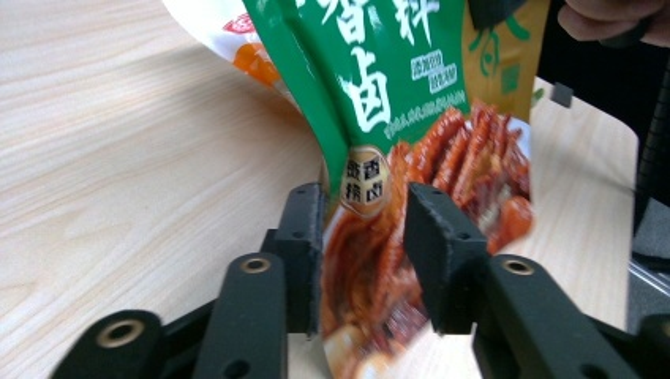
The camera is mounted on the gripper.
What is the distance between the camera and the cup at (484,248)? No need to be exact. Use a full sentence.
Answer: I can't find the cup in this picture.
Please report the distance between the lens and pixel (301,76). No need to be exact. Use a full sentence.
Answer: Looking through the camera, pixel (301,76) is about 11 cm away.
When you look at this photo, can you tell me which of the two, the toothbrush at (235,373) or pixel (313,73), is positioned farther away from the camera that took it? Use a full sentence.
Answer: No toothbrush in view, so I can't say.
Give a pixel on any pouch, and its distance along the optical axis in cm.
Answer: (411,119), 14 cm
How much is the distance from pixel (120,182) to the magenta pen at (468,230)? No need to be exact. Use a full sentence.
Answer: No magenta pen in view, so I can't say.
